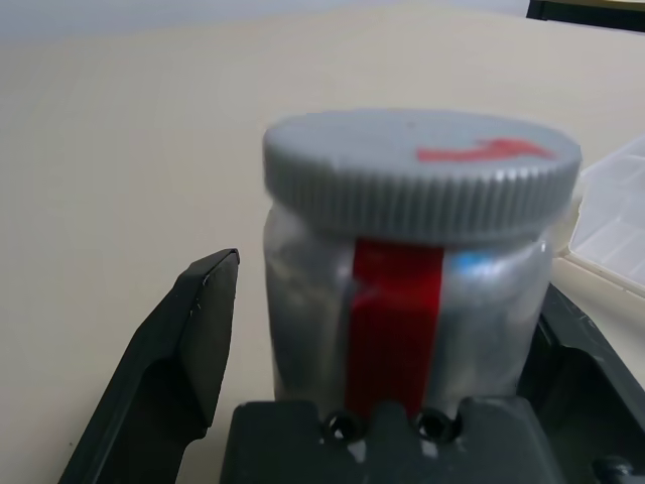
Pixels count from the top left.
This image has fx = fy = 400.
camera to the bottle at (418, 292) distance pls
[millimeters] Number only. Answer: 70
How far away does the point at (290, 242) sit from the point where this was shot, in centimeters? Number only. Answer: 7.8
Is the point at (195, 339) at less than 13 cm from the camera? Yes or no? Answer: Yes
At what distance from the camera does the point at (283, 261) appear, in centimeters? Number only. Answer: 8.0
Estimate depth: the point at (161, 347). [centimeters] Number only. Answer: 7.8
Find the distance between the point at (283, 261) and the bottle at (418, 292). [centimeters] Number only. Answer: 2.7
